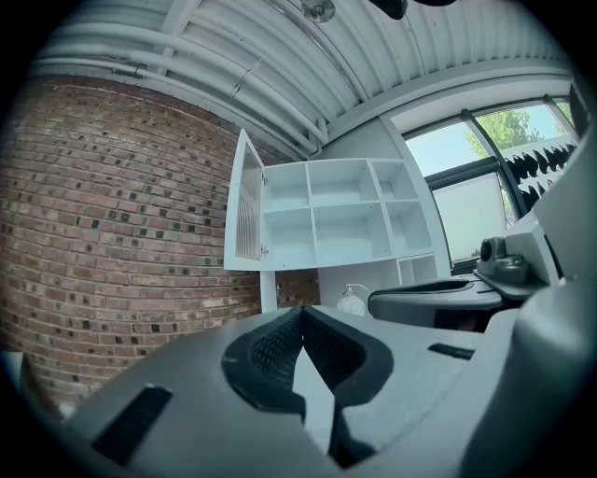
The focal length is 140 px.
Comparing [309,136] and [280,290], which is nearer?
[280,290]

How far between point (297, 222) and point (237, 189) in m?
0.52

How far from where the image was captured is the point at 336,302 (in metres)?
1.29

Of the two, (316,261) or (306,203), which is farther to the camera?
(306,203)

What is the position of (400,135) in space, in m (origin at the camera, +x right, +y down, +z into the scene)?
(0.968, -0.979, 0.997)

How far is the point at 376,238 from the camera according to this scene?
82.9 centimetres

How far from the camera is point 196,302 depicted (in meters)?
0.62

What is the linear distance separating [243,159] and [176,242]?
55.8 cm

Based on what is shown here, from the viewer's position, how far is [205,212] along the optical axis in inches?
30.11

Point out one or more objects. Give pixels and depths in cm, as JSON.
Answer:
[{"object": "cabinet door", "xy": [245, 209], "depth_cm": 57.9}]

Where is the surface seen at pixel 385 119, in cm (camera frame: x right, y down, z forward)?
(90.8, -124.5, 108.2)

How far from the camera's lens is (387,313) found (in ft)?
0.33

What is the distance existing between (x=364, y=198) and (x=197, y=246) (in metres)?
1.13

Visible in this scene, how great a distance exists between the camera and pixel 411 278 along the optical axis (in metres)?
0.82

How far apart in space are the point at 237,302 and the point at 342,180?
1.14 metres

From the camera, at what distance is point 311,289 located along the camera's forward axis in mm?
1320

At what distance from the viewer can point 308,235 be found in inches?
38.16

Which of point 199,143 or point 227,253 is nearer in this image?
point 227,253
